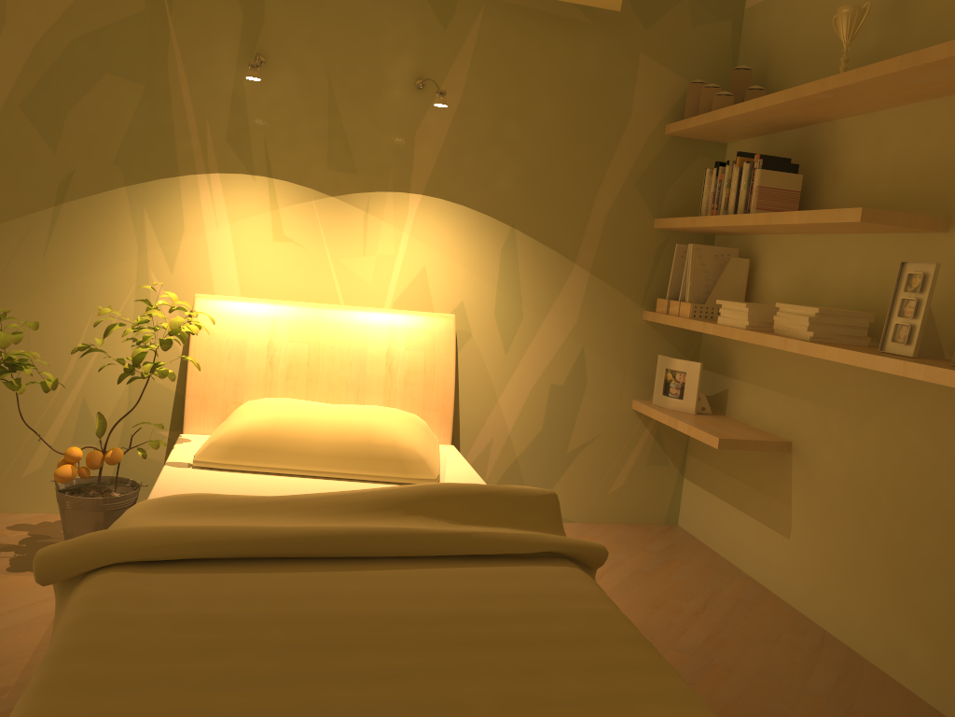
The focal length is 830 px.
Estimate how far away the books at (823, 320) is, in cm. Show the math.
Edge pixels: (775, 315), (869, 324)
Actual span: about 30.5 cm
Apparent span = sqrt((869 - 775)^2 + (324 - 315)^2) = 94 px
Depth = focal length * actual span / apparent span = 830 * 30.5 / 94 = 269.3 cm
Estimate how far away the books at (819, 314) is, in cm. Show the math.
Edge pixels: (777, 308), (874, 318)
Actual span: about 31.6 cm
Apparent span = sqrt((874 - 777)^2 + (318 - 308)^2) = 98 px
Depth = focal length * actual span / apparent span = 830 * 31.6 / 98 = 267.6 cm
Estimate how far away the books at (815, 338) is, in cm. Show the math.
Edge pixels: (774, 333), (869, 342)
Actual span: about 31.0 cm
Apparent span = sqrt((869 - 774)^2 + (342 - 333)^2) = 95 px
Depth = focal length * actual span / apparent span = 830 * 31.0 / 95 = 270.8 cm
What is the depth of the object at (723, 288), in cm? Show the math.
Edge pixels: (680, 317), (748, 259)
Actual span: about 36.2 cm
Apparent span = sqrt((748 - 680)^2 + (317 - 259)^2) = 89 px
Depth = focal length * actual span / apparent span = 830 * 36.2 / 89 = 337.6 cm
